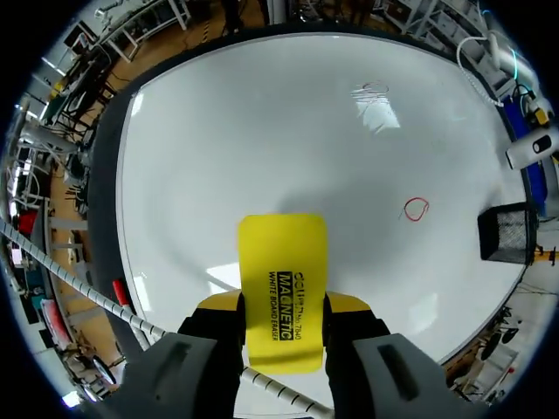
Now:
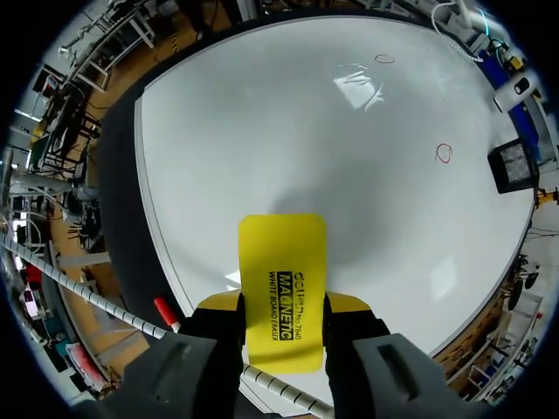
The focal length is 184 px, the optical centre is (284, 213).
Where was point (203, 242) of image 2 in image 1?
[149, 248]
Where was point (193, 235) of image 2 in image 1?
[144, 240]
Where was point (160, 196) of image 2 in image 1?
[127, 199]
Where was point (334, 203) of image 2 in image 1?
hidden
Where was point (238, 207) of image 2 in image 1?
[177, 227]
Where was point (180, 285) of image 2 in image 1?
[131, 276]
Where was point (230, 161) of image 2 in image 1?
[178, 184]
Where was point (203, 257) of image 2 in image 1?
[148, 260]
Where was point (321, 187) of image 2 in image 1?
hidden
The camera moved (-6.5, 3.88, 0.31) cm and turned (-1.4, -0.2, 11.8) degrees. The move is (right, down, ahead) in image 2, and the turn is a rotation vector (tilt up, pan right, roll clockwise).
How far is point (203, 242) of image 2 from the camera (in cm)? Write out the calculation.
Match in image 1: (149, 248)
Lens distortion: too large to triangulate
Estimated depth ≈ 16.9 cm
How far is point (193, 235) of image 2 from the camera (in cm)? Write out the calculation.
Match in image 1: (144, 240)
Lens distortion: too large to triangulate
Estimated depth ≈ 17.0 cm
